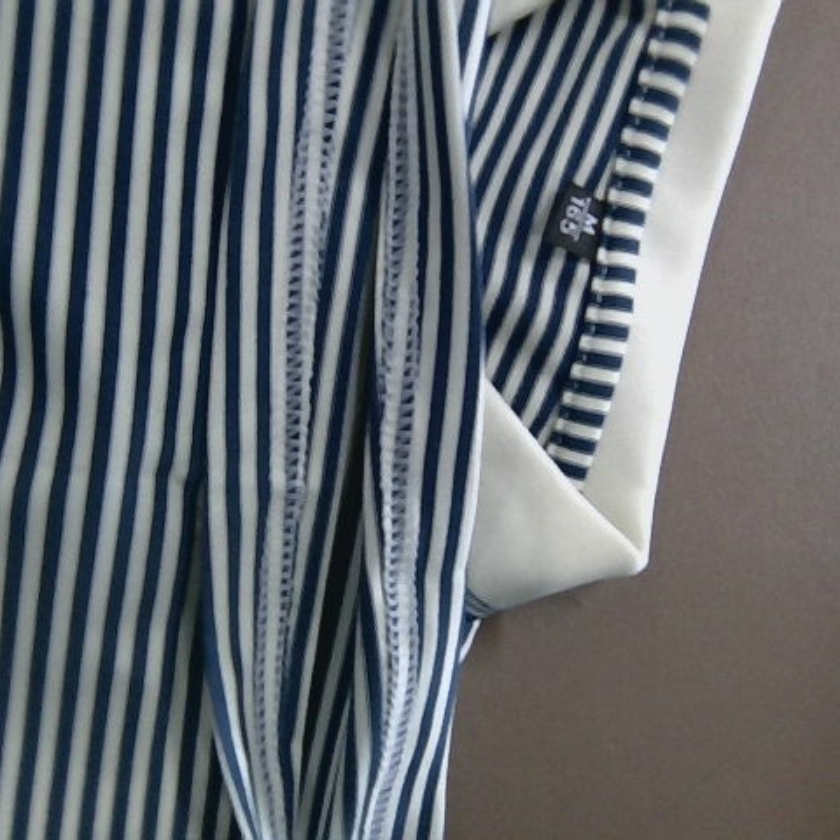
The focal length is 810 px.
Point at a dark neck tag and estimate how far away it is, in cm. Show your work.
Position in the image: (576, 214)
Edges: (566, 249), (590, 193)
Size in the image = √((590 - 566)² + (249 - 193)²) = 61 px
Actual size ≈ 1.4 cm
Depth = focal length · actual size / size in the image = 810 · 1.4 / 61 = 18.6 cm
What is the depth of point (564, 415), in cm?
18.5
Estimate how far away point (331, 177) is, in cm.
16.2
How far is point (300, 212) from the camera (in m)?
0.161
